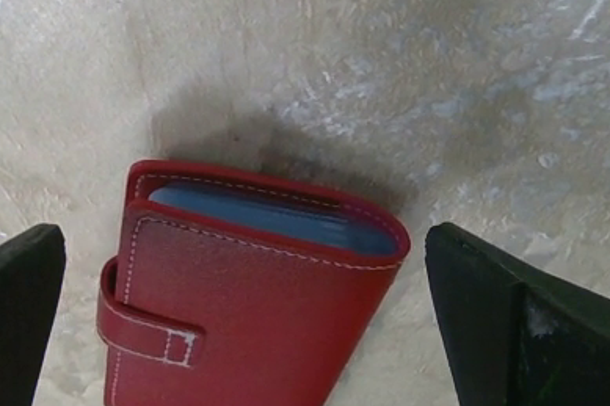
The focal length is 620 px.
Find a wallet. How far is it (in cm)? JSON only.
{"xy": [243, 287], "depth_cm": 16.3}
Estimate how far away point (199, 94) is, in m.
0.159
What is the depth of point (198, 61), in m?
0.154
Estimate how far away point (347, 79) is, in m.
0.149
